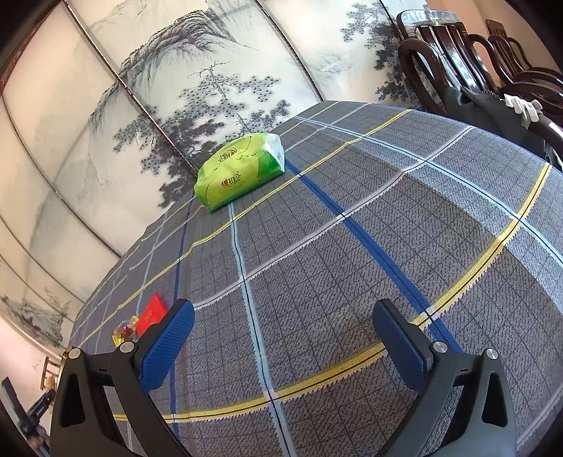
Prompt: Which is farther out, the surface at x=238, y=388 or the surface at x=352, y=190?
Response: That's the surface at x=352, y=190.

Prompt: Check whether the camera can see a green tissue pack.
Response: yes

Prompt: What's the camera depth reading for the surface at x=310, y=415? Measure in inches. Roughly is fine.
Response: Maybe 4 inches.

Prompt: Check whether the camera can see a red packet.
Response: yes

